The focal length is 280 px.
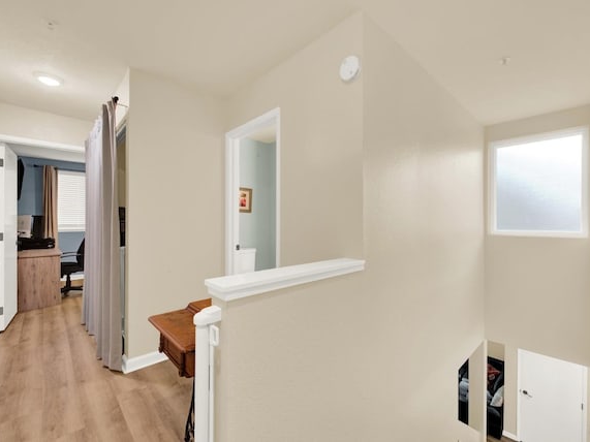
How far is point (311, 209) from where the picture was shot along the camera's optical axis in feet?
6.64

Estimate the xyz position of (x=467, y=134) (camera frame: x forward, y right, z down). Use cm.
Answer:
(323, 197, -99)

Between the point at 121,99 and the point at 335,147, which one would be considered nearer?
the point at 335,147

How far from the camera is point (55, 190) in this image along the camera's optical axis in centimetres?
519

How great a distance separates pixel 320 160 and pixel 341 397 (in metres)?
1.45

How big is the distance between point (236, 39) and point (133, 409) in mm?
2661

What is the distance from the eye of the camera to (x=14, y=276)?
143 inches

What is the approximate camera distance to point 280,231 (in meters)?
2.28

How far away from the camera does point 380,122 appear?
1.86 meters

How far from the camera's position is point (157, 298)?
2.48m

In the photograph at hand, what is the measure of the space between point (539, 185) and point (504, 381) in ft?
10.1

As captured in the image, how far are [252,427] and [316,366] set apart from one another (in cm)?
40

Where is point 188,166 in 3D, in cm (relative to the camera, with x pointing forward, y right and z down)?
(267, -100, -51)

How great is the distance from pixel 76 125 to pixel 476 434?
6156mm

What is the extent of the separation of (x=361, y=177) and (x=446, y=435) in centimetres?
269

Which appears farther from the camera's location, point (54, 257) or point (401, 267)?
point (54, 257)

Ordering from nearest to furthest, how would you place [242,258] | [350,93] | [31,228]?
[350,93], [242,258], [31,228]

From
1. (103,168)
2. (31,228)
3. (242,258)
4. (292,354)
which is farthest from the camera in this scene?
(31,228)

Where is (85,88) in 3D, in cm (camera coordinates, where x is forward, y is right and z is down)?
(271, -201, -127)

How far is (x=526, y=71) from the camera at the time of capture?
7.88 feet

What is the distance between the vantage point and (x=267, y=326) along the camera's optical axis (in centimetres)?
119

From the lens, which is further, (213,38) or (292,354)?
(213,38)

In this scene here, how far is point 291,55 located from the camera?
7.07ft
